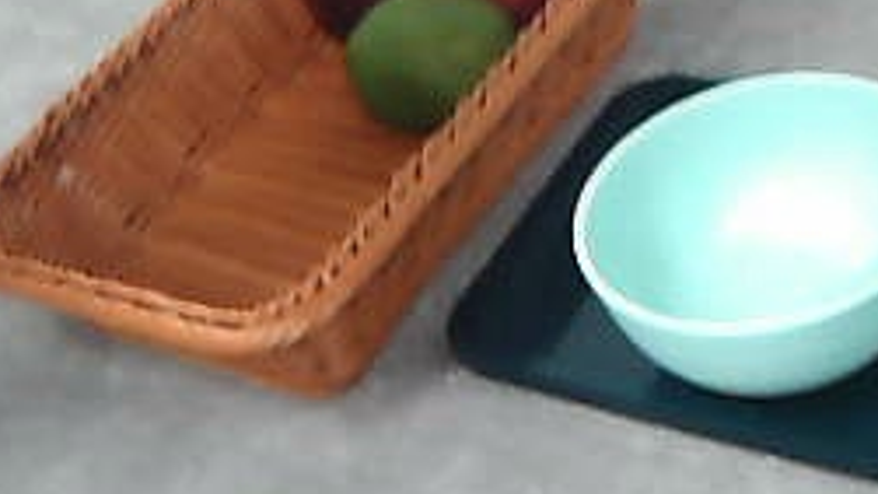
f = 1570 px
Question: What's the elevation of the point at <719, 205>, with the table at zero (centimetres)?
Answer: 2.9 cm.

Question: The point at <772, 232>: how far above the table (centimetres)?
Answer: 1.8 cm.

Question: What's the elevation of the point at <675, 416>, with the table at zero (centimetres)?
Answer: 0.0 cm.

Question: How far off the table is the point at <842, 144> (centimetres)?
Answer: 4.1 cm.

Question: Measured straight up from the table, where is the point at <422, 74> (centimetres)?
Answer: 5.0 cm.

